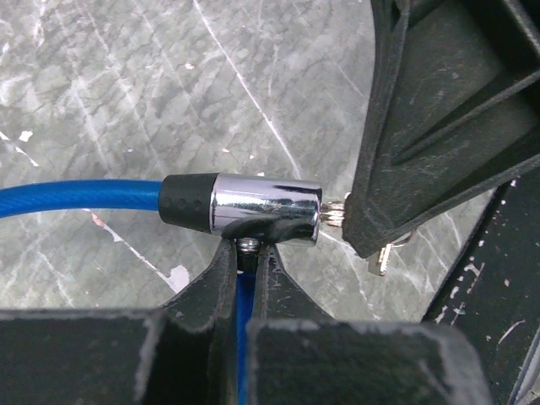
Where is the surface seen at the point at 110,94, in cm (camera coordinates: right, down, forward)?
(-10.3, -6.9, 23.4)

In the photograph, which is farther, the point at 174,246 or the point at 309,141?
the point at 309,141

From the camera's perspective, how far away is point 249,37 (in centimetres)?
27.1

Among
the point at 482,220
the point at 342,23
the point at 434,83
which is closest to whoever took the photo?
the point at 434,83

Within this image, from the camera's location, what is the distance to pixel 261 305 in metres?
0.082

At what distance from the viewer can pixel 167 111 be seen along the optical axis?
238 mm

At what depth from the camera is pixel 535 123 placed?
116 mm

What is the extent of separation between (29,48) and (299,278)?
22.7 centimetres

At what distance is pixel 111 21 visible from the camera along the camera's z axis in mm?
253

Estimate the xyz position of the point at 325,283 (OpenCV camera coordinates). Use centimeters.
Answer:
(3.3, 4.9, 21.9)

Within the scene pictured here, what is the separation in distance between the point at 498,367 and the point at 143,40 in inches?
12.40

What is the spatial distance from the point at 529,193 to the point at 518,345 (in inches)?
4.43

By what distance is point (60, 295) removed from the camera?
0.190m

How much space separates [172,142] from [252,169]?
0.176ft

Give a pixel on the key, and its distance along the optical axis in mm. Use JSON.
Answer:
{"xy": [333, 213], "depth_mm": 136}

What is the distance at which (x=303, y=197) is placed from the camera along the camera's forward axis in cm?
12.9

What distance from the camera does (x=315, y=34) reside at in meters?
0.285

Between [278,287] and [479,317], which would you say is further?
[479,317]
